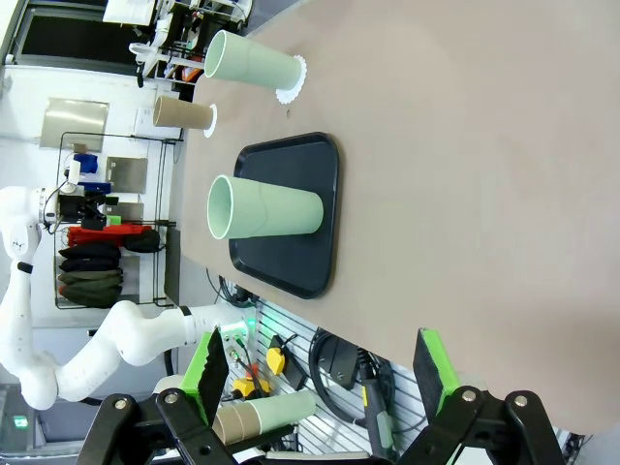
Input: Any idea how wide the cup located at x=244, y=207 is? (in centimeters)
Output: 7.3cm wide.
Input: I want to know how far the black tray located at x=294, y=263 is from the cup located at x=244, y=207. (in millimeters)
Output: ~186mm
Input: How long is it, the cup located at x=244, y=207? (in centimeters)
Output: 17.3cm, roughly.
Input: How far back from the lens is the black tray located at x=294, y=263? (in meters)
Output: The depth is 0.598m.
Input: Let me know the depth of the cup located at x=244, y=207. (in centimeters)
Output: Its depth is about 44.0cm.
